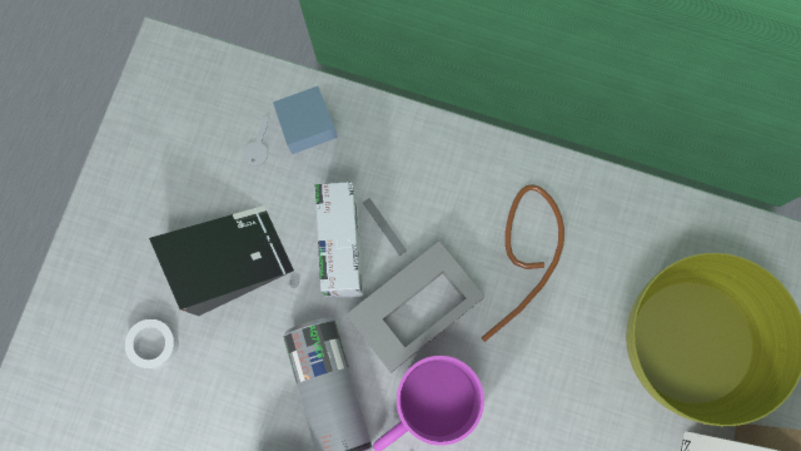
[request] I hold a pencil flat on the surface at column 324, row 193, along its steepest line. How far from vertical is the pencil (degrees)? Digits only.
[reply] 90
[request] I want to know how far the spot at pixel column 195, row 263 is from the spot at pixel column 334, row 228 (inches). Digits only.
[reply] 5.5
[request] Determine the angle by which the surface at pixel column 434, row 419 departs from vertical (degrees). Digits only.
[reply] 90
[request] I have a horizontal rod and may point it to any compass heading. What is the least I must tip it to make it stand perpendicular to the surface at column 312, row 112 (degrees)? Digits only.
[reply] 61
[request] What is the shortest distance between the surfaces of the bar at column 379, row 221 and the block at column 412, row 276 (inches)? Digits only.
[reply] 0.6
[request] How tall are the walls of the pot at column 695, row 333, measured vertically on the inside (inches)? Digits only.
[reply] 3.0
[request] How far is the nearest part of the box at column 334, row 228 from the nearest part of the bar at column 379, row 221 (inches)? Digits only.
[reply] 0.2
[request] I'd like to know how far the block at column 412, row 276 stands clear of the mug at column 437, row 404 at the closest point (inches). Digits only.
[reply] 0.4
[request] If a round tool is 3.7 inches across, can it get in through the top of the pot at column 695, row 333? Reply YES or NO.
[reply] YES
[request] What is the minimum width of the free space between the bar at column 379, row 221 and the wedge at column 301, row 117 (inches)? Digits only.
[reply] 2.9
